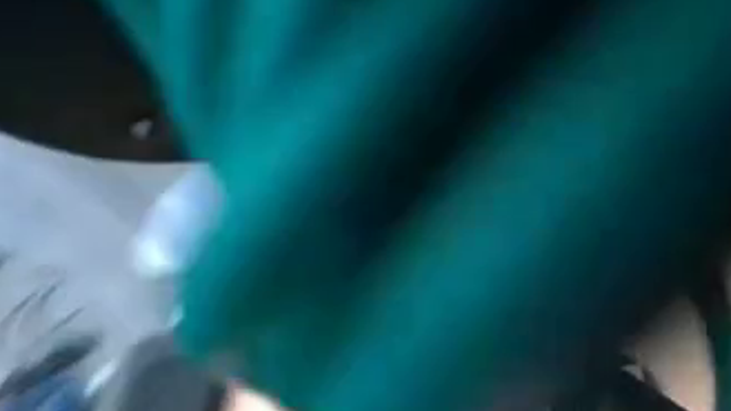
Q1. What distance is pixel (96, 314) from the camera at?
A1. 1.97 metres

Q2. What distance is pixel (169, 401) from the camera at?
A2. 0.44 metres

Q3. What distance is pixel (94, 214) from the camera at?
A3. 2.30 metres

